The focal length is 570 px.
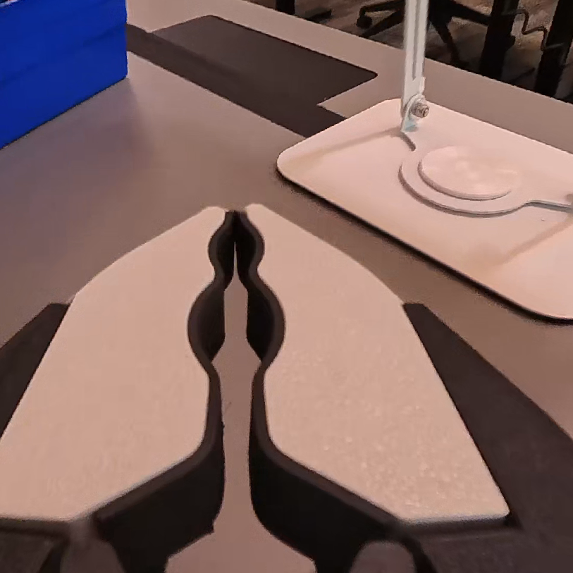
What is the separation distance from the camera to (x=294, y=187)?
0.39m

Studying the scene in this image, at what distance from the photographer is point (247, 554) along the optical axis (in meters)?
0.21

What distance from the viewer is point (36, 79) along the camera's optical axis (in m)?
0.42

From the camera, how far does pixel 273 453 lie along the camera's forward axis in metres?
0.07

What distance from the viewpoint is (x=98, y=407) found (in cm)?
7.6

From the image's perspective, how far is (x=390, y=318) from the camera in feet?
0.31

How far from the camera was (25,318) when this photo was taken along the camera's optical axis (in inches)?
11.58

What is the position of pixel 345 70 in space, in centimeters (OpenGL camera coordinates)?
(5.3, 20.9, -53.8)

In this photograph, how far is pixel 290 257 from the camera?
0.353 ft

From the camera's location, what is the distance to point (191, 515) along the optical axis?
0.07 m
